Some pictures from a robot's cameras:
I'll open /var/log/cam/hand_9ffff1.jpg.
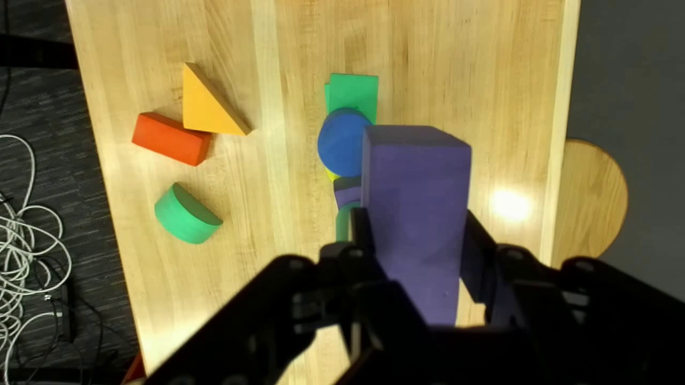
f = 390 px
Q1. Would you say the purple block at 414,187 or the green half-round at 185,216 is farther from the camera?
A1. the green half-round

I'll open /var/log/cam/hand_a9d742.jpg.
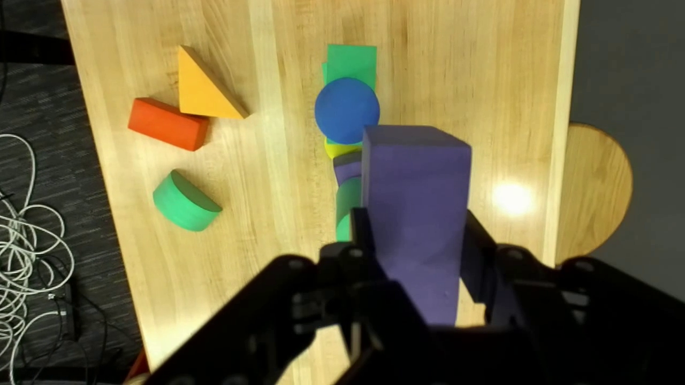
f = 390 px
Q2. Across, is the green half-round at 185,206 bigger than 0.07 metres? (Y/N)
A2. N

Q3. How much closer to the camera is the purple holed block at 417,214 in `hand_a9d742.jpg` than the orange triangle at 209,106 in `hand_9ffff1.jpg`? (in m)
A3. 0.295 metres

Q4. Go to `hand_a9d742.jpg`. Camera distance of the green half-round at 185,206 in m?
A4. 0.471 metres

